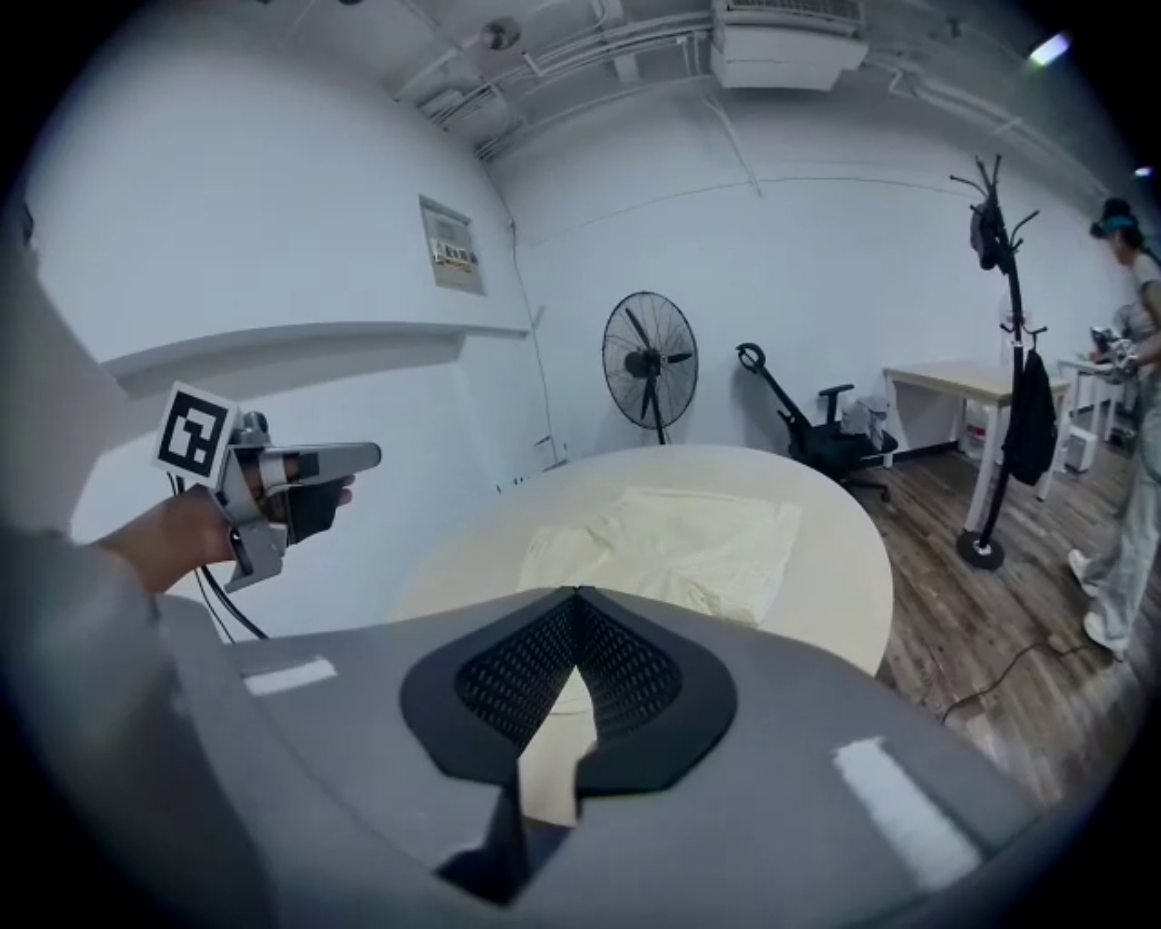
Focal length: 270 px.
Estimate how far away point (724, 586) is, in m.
0.325
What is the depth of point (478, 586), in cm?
45.9
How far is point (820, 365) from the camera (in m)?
1.445
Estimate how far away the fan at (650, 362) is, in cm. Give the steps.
Actual span ≈ 76.0 cm
Opposite edges: (650, 293), (650, 427)
Apparent span = 427 - 293 = 134 px
Depth = focal length · actual span / apparent span = 270 · 76.0 / 134 = 153.1 cm
